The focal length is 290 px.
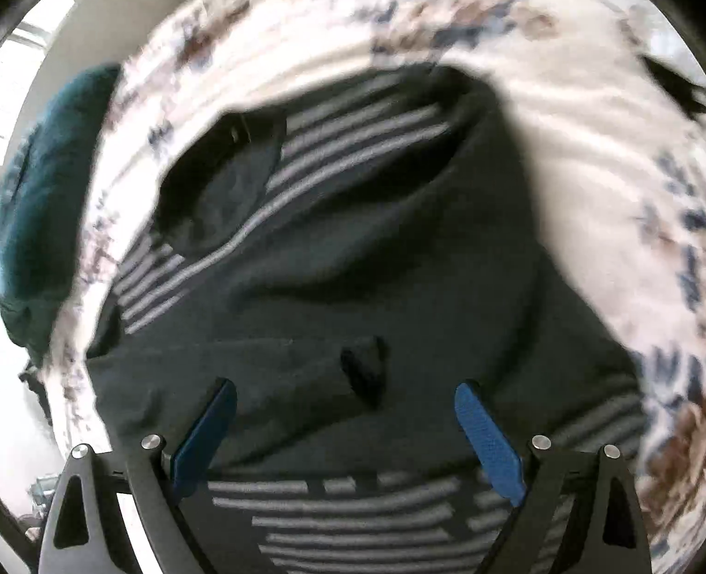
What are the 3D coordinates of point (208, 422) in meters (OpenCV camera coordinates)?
(-0.049, 0.045, 0.080)

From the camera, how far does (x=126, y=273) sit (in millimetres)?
253

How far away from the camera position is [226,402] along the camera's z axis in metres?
0.094

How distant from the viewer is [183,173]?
209 mm

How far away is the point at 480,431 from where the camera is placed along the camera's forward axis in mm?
83

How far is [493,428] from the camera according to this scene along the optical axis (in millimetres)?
74

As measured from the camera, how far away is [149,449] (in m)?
0.057

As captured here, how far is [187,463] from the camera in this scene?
61mm

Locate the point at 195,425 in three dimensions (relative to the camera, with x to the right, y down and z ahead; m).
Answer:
(-0.051, 0.044, 0.073)

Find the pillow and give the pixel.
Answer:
(42, 205)

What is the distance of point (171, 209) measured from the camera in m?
0.212

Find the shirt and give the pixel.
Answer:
[371, 265]
